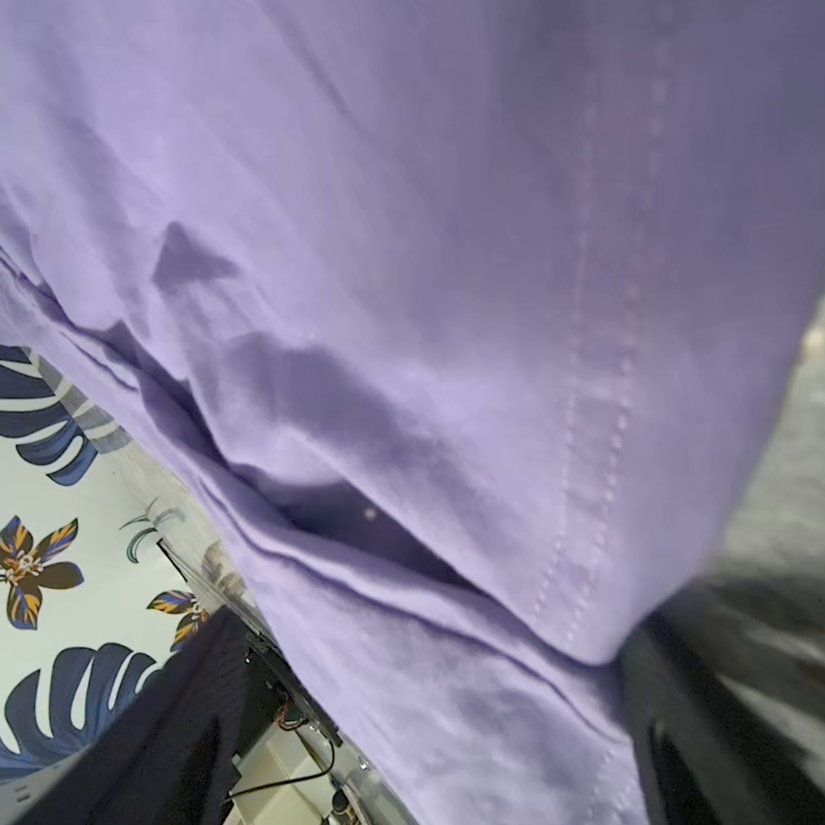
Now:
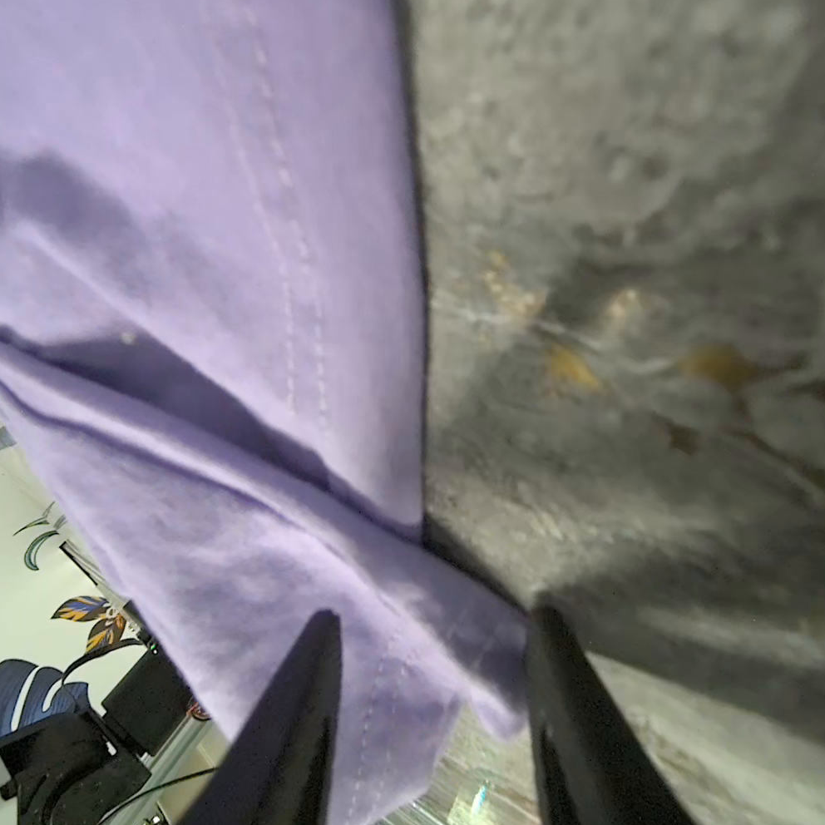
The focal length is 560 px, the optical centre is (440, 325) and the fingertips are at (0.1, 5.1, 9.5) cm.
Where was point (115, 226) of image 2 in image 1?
[374, 436]
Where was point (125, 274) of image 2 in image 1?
[380, 480]
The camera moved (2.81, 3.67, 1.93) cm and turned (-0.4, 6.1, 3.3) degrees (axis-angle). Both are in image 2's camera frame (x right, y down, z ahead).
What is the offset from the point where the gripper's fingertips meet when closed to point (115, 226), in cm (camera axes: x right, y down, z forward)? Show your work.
In image 1: (374, 436)
Lens distortion: small
Corrected for the turn = (374, 436) rotated by (0.4, -6.1, -3.3) degrees = (319, 439)
Shift in y = 439 - 226 = 213 px
Pixels from centre = 439 - 325 = 114 px
Depth = (focal length * move down - pixels from centre * move ahead) / shift = (560 * 3.67 - 114 * 1.93) / 213 = (2055.2 - 220.02) / 213 = 1835.18 / 213 = 8.6 cm
Right of the camera = (x - centre x) * depth / focal length = (115 - 440) * 8.6 / 560 = -5.0 cm
Down from the camera = (y - centre y) * depth / focal length = (226 - 325) * 8.6 / 560 = -1.5 cm
Offset = (right, down, depth) - fingertips = (-5.0, -1.5, 8.6) - (0.1, 5.1, 9.5) = (-5.1, -6.6, -0.9) cm
Between the fingers? no
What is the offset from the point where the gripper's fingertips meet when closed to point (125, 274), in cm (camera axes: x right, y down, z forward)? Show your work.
In image 1: (380, 480)
Lens distortion: small, but non-square pixels can throw off triangulation
Depth by eye: about 8.3 cm
Right of the camera = (x - centre x) * depth / focal length = (125 - 440) * 8.3 / 560 = -4.7 cm
Down from the camera = (y - centre y) * depth / focal length = (274 - 325) * 8.3 / 560 = -0.8 cm
Offset = (right, down, depth) - fingertips = (-4.7, -0.8, 8.3) - (0.1, 5.1, 9.5) = (-4.8, -5.9, -1.2) cm
Between the fingers? no
